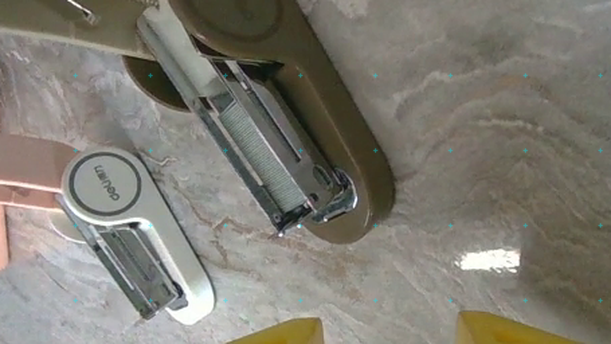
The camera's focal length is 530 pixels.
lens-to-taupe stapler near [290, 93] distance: 0.104m.
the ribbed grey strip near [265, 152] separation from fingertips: 0.043m.
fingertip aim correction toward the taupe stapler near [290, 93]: 0.019m to the left and 0.036m up.
